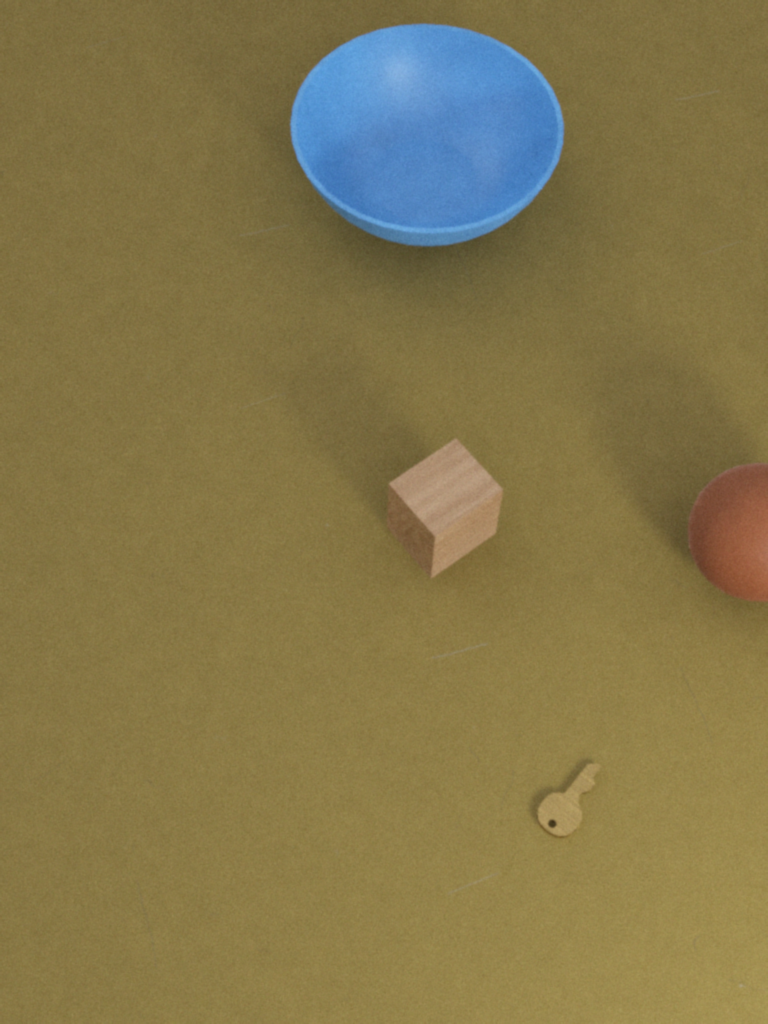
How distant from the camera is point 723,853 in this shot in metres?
0.691

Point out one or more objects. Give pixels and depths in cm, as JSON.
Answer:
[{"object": "block", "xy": [443, 507], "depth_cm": 71.9}]

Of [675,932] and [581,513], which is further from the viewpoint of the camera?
[581,513]

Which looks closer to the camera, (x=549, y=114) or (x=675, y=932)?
(x=675, y=932)

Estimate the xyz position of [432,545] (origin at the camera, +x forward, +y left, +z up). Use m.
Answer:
(0.722, -0.023, -0.016)

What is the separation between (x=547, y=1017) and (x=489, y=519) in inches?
9.17

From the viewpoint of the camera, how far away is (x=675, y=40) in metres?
0.925

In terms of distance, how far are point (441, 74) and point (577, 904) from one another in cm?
47.4

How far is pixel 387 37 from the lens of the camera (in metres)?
0.858

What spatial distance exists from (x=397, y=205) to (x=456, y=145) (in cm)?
5.6

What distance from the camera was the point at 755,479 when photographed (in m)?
0.709

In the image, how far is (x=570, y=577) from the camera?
2.475 ft

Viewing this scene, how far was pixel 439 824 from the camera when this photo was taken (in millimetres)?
695

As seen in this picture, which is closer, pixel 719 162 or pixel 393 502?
pixel 393 502

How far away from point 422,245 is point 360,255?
0.042 meters

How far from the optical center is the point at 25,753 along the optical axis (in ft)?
2.320

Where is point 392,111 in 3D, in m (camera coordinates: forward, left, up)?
(0.879, -0.005, 0.232)

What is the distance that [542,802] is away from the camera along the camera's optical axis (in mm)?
697
